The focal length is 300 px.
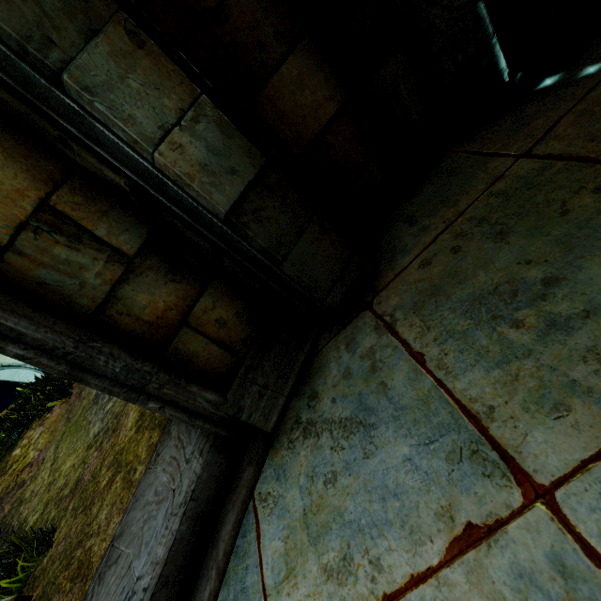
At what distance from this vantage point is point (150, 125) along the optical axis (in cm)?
119

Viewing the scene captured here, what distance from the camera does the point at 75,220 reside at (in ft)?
4.57

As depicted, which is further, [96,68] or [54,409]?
[54,409]

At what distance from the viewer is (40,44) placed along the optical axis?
1.01 metres

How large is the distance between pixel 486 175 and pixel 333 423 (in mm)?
1596

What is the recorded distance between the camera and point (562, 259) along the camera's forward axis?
3.79ft

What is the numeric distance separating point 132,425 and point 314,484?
11.1 ft

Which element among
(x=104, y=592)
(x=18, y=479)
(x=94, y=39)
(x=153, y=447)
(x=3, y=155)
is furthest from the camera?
(x=18, y=479)

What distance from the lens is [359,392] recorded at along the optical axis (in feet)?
4.86

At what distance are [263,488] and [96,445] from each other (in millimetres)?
4121

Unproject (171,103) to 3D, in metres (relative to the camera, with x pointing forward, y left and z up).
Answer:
(1.22, 0.52, 0.80)

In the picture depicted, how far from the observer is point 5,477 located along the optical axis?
5902 mm

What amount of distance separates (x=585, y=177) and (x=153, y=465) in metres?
2.82

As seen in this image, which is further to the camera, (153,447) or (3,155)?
(153,447)

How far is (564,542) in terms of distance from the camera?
2.53ft

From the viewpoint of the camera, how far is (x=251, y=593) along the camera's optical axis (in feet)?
4.27

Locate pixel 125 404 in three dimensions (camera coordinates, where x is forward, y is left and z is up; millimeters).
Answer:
(4430, 2582, -1530)

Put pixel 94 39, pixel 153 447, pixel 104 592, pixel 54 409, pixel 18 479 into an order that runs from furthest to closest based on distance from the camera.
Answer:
pixel 54 409, pixel 18 479, pixel 153 447, pixel 104 592, pixel 94 39

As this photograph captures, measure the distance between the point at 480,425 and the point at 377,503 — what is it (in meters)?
0.48

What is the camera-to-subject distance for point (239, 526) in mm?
1536

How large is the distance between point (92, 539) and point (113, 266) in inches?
124

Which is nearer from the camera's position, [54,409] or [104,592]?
[104,592]

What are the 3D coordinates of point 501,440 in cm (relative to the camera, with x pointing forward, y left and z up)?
(98, -66, -46)
